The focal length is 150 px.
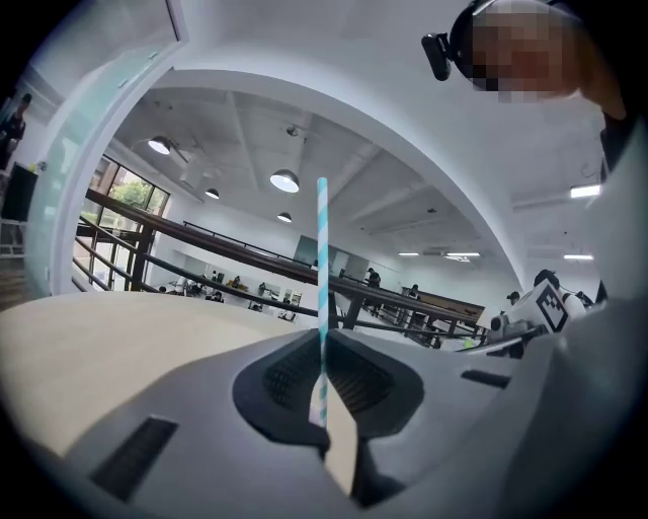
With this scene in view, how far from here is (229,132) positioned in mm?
2763

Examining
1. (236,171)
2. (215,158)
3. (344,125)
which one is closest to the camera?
(344,125)

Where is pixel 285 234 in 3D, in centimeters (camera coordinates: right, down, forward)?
(-163.4, -96.3, 624.9)

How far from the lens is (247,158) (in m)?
3.63

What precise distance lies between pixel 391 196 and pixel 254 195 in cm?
512.4

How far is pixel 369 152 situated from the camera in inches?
110.20

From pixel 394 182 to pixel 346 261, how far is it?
3.74 m

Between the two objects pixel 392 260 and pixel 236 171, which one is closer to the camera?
pixel 236 171

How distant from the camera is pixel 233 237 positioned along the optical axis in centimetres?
570.9

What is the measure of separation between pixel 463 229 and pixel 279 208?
22.063ft

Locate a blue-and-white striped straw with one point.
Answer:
(321,252)

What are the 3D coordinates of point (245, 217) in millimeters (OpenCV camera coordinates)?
(-3252, -1668, 5823)

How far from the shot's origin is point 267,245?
6078mm

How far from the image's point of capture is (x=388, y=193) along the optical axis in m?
4.00

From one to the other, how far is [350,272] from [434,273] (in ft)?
12.57

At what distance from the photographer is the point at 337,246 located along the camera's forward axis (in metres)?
6.40

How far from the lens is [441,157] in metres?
1.09
